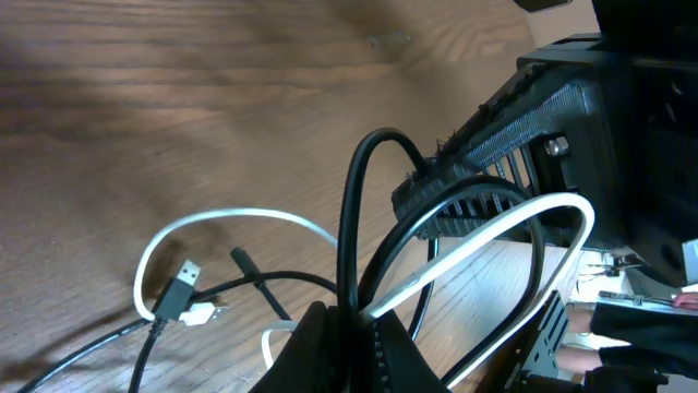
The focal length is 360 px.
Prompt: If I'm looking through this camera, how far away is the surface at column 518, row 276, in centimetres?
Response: Roughly 52.8 cm from the viewpoint.

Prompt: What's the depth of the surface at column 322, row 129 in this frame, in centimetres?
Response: 33.5 cm or so.

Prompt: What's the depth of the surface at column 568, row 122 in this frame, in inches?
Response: 4.2 in from the camera.

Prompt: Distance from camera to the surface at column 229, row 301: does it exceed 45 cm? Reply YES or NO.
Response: NO

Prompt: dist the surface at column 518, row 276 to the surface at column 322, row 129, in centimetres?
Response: I get 38.4 cm.

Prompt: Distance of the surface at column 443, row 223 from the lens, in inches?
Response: Close to 5.5 in.

